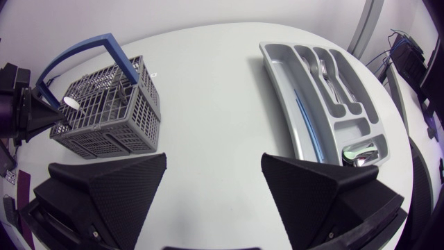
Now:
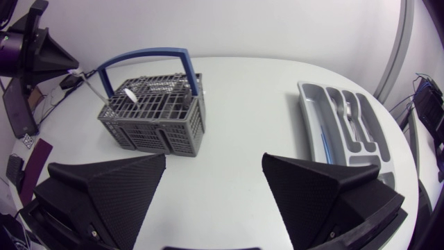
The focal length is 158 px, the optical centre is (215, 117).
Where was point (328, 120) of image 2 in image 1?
[301, 82]
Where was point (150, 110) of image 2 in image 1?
[92, 114]
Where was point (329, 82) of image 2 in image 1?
[296, 40]
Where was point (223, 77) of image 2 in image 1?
[175, 52]
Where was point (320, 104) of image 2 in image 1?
[289, 65]
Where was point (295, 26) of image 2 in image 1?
out of view
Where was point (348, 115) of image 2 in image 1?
[324, 74]
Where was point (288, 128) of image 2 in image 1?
[256, 98]
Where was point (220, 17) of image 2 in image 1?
out of view
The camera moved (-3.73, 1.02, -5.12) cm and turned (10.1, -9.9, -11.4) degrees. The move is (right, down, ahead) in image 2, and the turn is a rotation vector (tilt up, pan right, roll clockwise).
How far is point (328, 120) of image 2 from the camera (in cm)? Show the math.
In image 1: (301, 82)
Lens distortion: too large to triangulate
Depth by eye ≈ 34.3 cm
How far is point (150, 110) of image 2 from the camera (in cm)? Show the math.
In image 1: (92, 114)
Lens distortion: too large to triangulate
Depth by eye ≈ 27.0 cm
